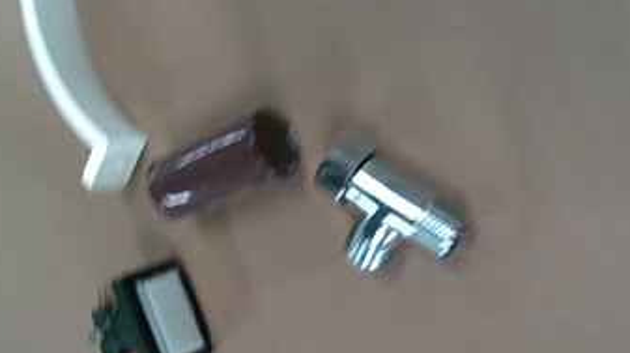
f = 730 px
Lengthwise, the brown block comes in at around 63 mm.
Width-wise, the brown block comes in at 24 mm.
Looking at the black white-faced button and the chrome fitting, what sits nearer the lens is the chrome fitting.
